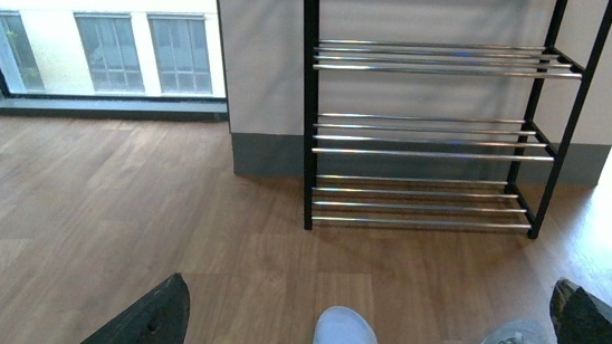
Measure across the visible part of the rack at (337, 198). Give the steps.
Physical span ≈ 48.6 cm
Edges: (305, 80), (591, 80)
Apparent span = 591 - 305 = 286 px
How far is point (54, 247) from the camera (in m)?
0.893
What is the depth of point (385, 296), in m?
0.786
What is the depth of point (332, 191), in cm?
107.9
